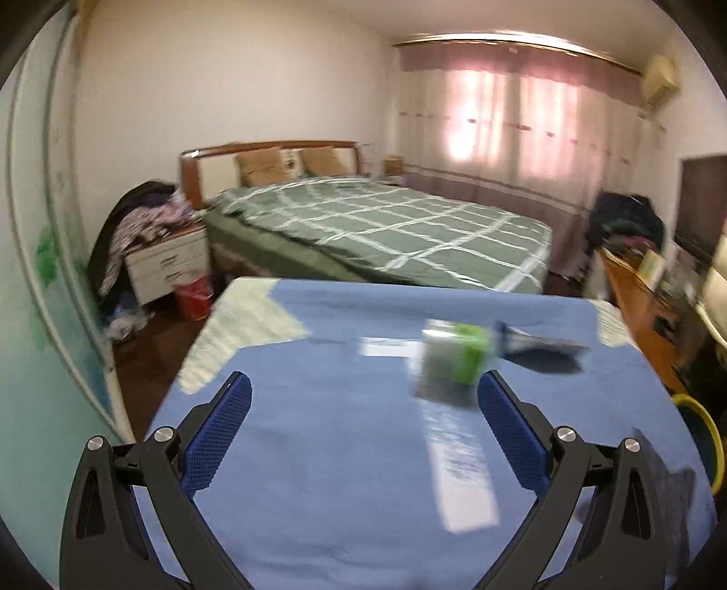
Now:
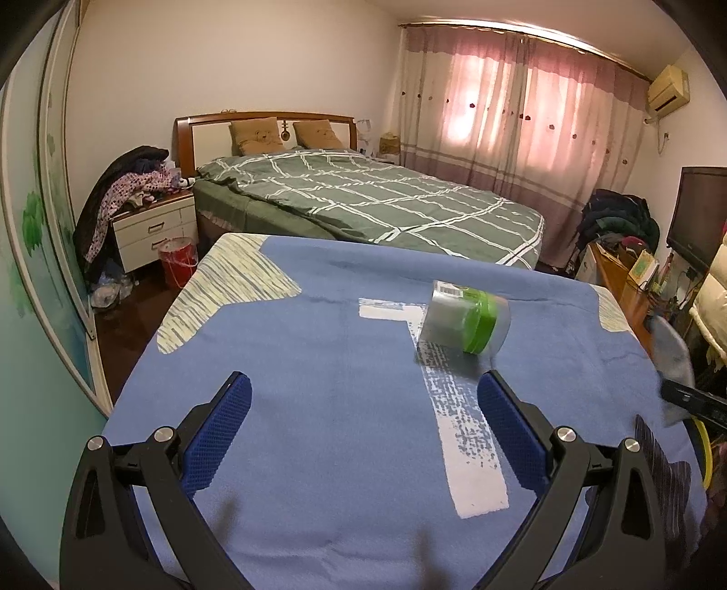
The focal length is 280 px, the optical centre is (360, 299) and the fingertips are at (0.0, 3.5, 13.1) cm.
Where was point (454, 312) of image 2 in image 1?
[450, 347]
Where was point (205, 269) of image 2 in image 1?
[221, 315]
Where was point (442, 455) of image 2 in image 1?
[435, 478]
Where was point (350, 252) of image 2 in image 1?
[353, 293]
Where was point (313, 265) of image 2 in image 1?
[319, 308]
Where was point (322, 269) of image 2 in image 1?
[327, 312]
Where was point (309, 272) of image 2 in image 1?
[315, 315]
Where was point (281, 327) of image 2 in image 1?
[290, 368]
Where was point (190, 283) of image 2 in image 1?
[208, 328]
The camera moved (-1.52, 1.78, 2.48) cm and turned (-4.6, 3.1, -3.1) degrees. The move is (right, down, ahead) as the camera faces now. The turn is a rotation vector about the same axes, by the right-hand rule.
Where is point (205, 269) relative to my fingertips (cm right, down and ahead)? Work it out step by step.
Match in image 1: (221, 315)
Lens distortion: too large to triangulate
Depth ≈ 27.6 cm
Right of the camera ≈ -17.2 cm
Down from the camera ≈ -3.3 cm
From the fingertips = (right, down, depth) - fingertips = (-17.2, -3.3, 27.6) - (0.0, 3.5, 13.1) = (-17.2, -6.8, 14.5) cm
Between the fingers? no
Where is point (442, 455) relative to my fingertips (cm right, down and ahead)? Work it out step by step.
Match in image 1: (435, 478)
Lens distortion: noticeable, but triangulation still works here
Corrected for the turn = (435, 478) rotated by (4.6, -3.1, 3.1) degrees = (407, 449)
Disparity in x = 407 - 442 = -35 px
Pixels from centre = 407 - 360 = 47 px
Depth = (focal length × move right - pixels from centre × move ahead) / disparity = (280 × (-1.52) - 47 × 2.48) / (-35) = (-425.6 - 116.56) / (-35) = -542.16 / (-35) = 15.5 cm
Right of the camera ≈ 5.3 cm
Down from the camera ≈ 10.2 cm
From the fingertips = (right, down, depth) - fingertips = (5.3, 10.2, 15.5) - (0.0, 3.5, 13.1) = (5.3, 6.7, 2.4) cm
Between the fingers? no
